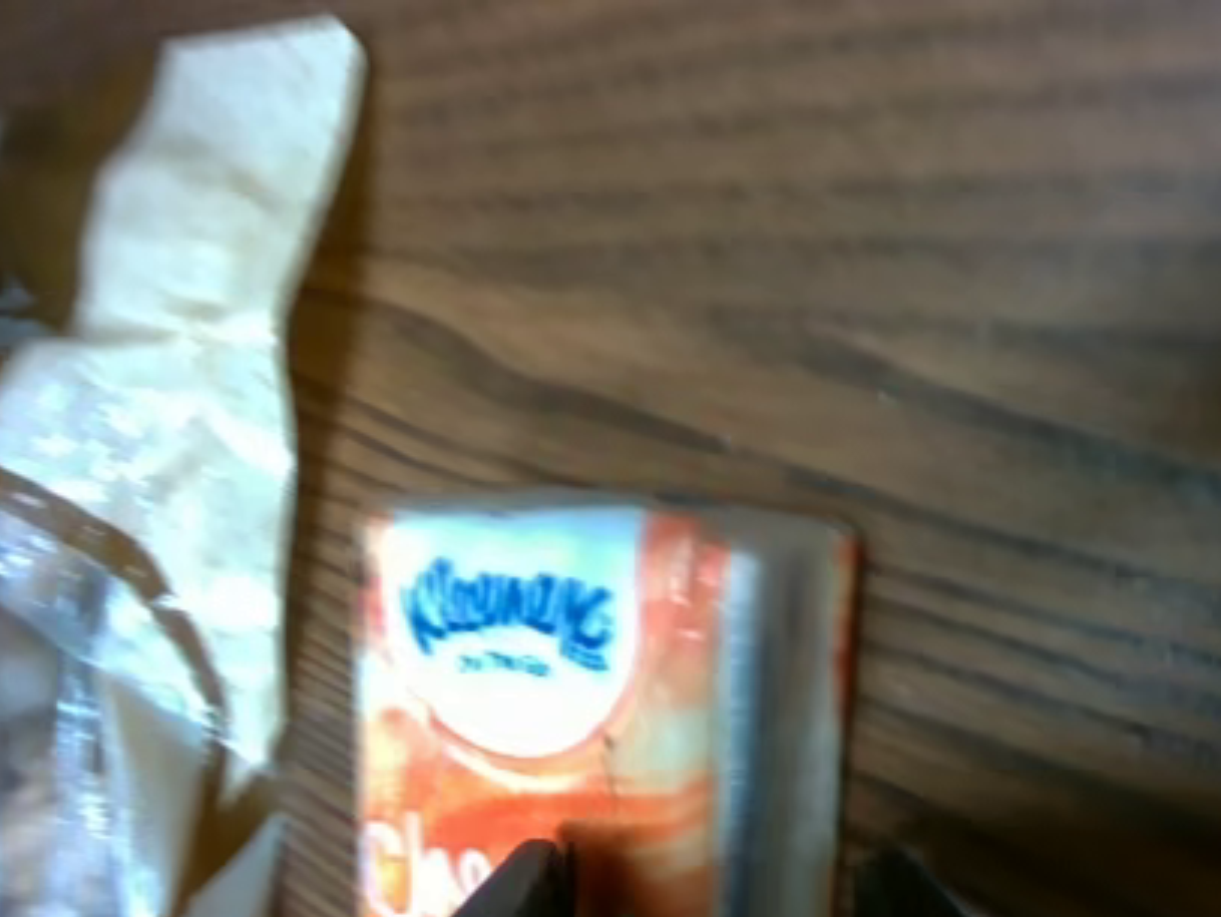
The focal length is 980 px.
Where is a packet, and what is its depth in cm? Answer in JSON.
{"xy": [605, 632], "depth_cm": 9.4}
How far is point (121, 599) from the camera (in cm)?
14.8
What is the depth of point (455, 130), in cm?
13.2
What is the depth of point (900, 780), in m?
0.104
